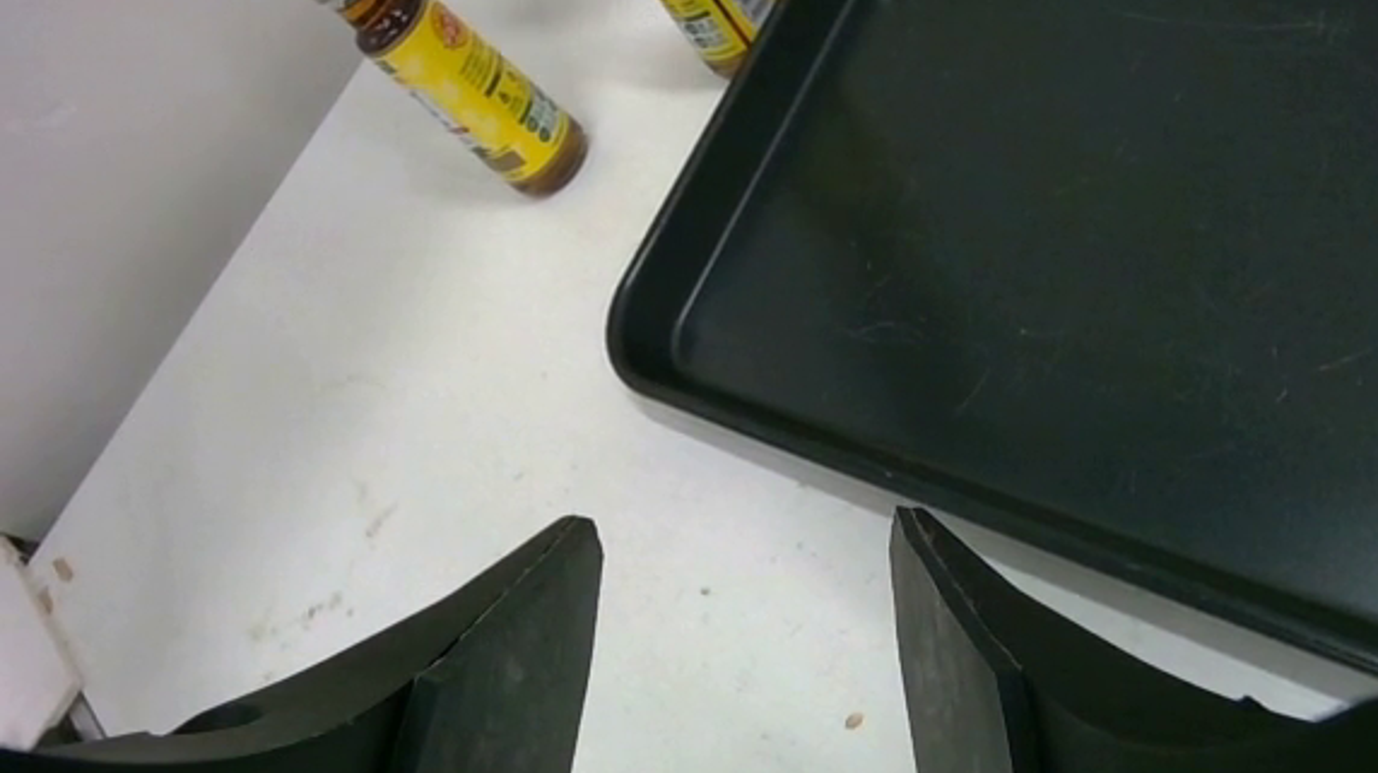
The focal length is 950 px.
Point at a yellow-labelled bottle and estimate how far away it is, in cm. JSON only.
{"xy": [526, 138], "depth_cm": 42.7}
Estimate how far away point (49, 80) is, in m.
0.559
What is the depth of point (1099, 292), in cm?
29.2
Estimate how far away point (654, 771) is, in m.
0.304
